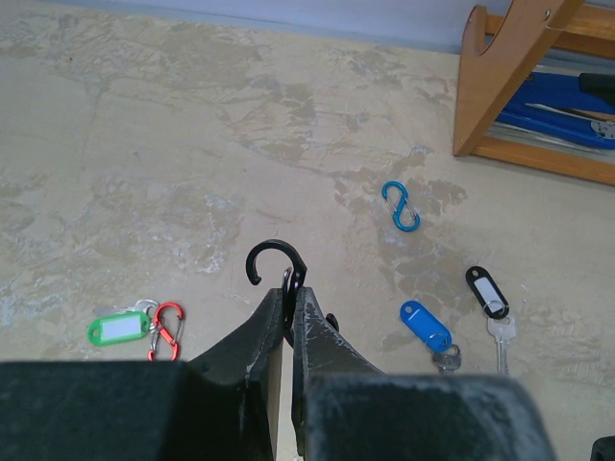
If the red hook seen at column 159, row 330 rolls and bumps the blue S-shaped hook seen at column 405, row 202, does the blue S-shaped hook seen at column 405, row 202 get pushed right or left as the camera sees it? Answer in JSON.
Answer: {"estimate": "right"}
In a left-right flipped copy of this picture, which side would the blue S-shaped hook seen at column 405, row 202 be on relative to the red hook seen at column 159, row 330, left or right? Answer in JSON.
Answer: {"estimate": "left"}
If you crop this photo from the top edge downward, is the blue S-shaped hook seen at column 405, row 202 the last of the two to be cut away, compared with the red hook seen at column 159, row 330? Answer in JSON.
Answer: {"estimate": "no"}
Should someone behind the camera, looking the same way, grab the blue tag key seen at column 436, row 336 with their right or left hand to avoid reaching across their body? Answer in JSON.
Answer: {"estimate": "right"}
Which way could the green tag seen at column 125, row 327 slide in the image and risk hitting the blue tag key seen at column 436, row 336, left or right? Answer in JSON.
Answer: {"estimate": "right"}
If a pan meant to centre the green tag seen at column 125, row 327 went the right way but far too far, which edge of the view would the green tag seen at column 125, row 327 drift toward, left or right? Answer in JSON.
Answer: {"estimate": "right"}
